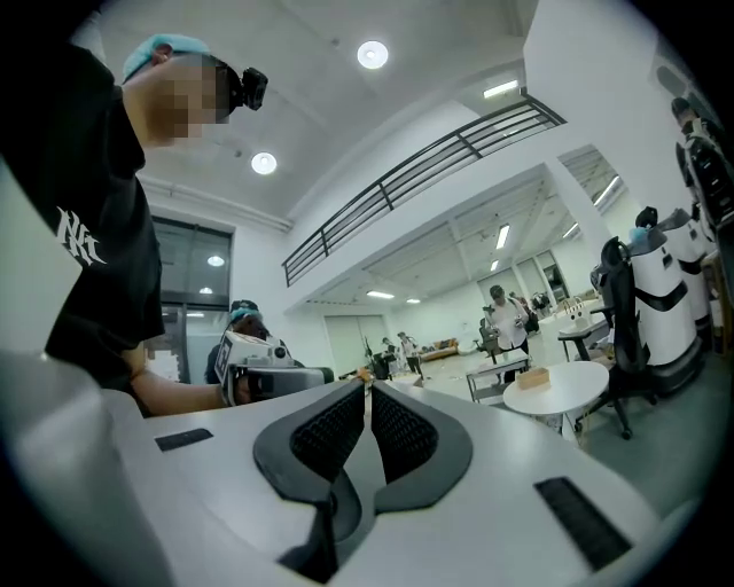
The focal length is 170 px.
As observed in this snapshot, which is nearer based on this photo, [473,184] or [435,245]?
[473,184]

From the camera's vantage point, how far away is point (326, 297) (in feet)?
15.01

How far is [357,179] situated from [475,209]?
2.37 meters

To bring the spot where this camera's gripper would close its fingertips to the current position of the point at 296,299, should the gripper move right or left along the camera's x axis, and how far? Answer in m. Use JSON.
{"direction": "left", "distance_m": 1.538}

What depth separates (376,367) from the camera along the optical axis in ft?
18.03

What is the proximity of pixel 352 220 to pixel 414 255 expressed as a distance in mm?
1441

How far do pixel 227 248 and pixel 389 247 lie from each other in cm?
385.3

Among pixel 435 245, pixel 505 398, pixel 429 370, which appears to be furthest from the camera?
pixel 429 370

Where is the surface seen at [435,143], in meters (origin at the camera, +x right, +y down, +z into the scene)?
(1.067, -2.459, 2.118)

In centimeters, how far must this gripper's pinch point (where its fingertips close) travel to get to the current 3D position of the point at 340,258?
291.9

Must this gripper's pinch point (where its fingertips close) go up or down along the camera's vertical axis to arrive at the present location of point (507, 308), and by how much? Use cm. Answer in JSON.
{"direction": "down", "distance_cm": 9.3}

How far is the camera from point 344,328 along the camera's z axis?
542.0 centimetres

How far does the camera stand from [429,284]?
5.82 m

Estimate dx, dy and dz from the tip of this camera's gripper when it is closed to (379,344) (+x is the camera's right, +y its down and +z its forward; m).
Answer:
(0.413, 1.697, 6.260)

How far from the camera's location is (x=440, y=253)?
12.016ft

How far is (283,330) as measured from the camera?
374.4 cm

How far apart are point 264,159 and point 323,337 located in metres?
4.46

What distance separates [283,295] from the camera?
391.0 cm

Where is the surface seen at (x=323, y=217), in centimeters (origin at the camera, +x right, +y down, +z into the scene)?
(-100.6, -184.0, 367.1)

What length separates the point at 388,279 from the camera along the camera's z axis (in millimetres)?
4397

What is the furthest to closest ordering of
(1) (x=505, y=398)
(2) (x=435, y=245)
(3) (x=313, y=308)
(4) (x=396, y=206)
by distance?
(3) (x=313, y=308) > (2) (x=435, y=245) > (4) (x=396, y=206) > (1) (x=505, y=398)

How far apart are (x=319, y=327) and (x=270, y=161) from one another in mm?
4127

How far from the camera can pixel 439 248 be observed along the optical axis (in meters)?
3.42

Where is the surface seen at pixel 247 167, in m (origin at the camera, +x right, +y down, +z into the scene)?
(-2.880, -3.100, 3.045)

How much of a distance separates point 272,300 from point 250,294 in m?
0.53

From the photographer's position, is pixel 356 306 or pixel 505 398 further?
pixel 356 306

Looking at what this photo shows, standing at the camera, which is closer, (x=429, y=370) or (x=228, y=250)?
(x=228, y=250)
